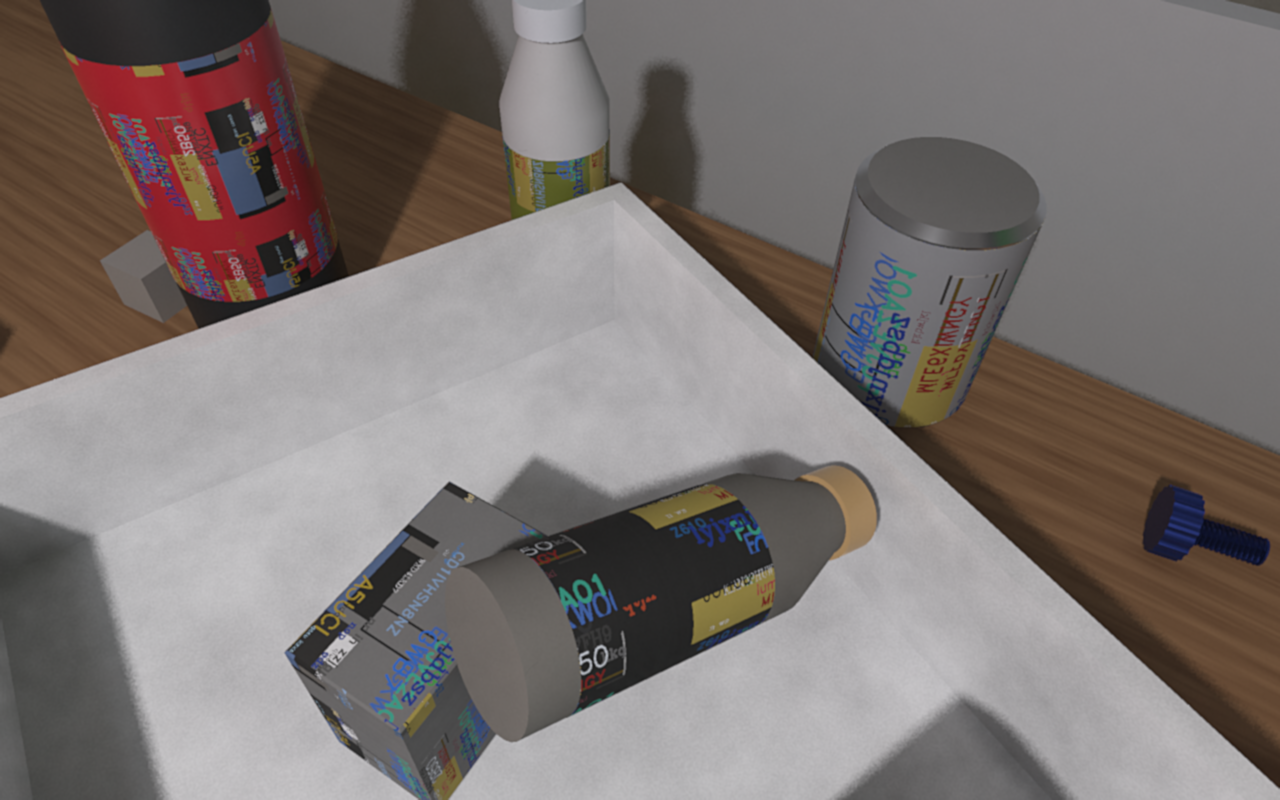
Between the bottle at 553,109 and the box at 406,650, the nearer to the camera turns out to be the box.
The scene depth at the cube at 144,278 is 41.7 cm.
When the spot at 246,528 and the spot at 671,714 are compared by distance to the camera, the closer is the spot at 671,714.
In this photo, of the bolt at 1188,528 and the spot at 827,500, the one closer to the camera is the spot at 827,500.
The direct distance between the bolt at 1188,528 and the box at 406,650 works out to 29.3 cm.
